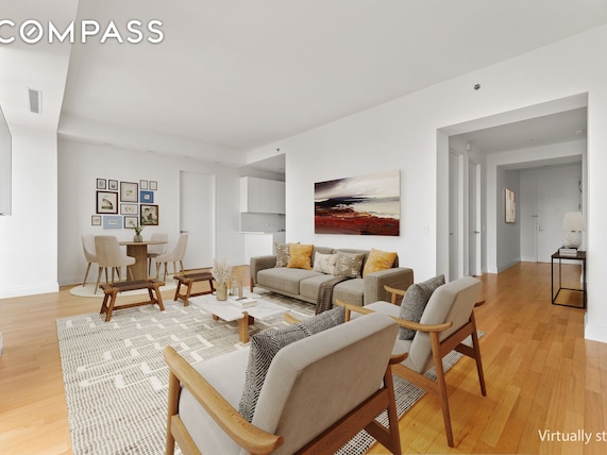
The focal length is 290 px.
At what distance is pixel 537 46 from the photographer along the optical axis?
287 centimetres

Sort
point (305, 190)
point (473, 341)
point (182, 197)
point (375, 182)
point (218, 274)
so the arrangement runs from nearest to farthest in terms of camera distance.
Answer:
point (473, 341)
point (218, 274)
point (375, 182)
point (305, 190)
point (182, 197)

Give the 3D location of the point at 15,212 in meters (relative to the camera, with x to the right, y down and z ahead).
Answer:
(-4.45, -0.24, 4.67)

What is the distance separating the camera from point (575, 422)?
1567 millimetres

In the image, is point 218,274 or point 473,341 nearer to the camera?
point 473,341

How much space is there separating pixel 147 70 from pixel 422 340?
3967mm

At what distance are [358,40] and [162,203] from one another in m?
5.24

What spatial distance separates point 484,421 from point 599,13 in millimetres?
3405

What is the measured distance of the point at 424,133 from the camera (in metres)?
3.83

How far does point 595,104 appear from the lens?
8.59ft

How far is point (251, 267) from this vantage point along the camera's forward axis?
15.2 feet

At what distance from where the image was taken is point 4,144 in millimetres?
2286

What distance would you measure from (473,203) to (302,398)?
242 inches

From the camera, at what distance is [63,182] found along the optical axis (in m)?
5.36

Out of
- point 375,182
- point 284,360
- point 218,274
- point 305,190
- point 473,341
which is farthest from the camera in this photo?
point 305,190

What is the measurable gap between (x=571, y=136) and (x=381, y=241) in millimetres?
4108

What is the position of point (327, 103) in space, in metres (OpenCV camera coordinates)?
(0.38, -1.85, 4.32)

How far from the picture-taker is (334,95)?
4.04m

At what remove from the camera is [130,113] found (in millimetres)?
4800

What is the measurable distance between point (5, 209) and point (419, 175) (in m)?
4.25

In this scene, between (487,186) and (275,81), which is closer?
(275,81)

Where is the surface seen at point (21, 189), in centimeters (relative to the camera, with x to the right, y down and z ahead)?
(-438, -59, 470)
